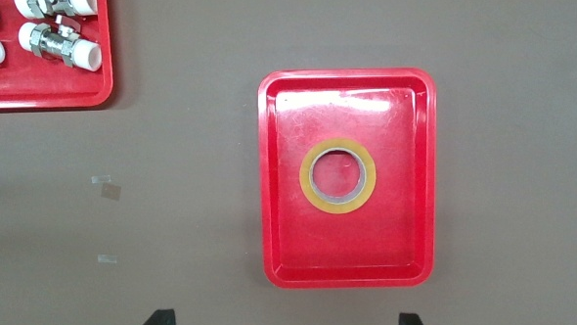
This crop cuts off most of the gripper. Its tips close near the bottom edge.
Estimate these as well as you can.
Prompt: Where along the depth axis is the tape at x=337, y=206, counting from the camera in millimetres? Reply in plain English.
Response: The estimated depth of the tape at x=337, y=206 from the camera is 580 mm.

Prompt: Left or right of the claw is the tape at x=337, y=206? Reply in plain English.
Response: The lateral correction needed for the tape at x=337, y=206 is to the right.

